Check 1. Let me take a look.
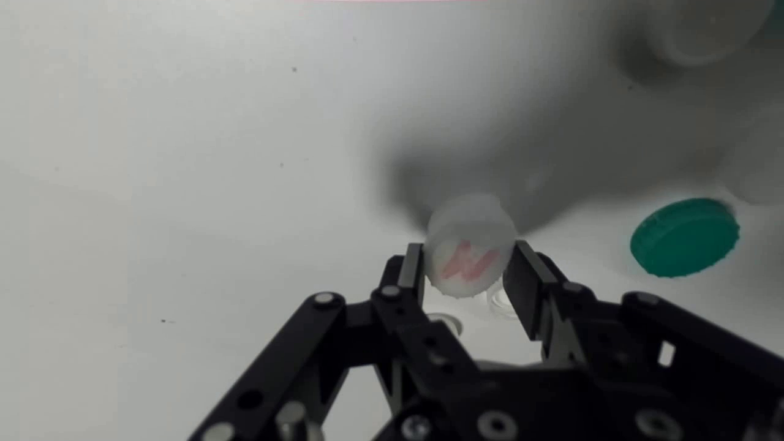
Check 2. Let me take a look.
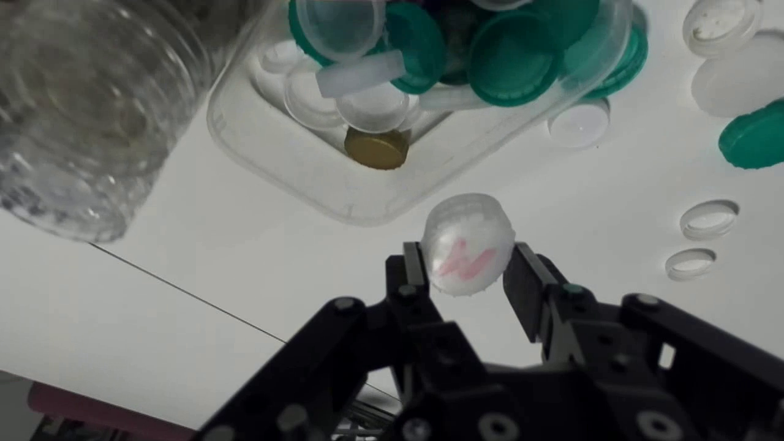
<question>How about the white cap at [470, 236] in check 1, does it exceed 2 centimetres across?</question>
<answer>Yes</answer>
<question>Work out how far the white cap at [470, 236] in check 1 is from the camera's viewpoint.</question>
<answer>15.6 centimetres</answer>
